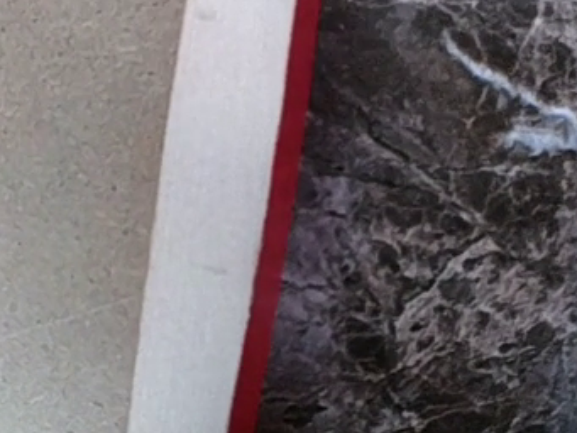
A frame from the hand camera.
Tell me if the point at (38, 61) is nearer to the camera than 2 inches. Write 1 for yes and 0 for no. 0
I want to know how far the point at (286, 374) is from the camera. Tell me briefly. 3.8 inches.
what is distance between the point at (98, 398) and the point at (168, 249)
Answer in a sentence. They're about 1.3 inches apart.
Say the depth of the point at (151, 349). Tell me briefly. Somewhere near 3.0 inches.
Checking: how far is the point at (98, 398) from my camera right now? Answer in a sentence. I'd say 3.5 inches.
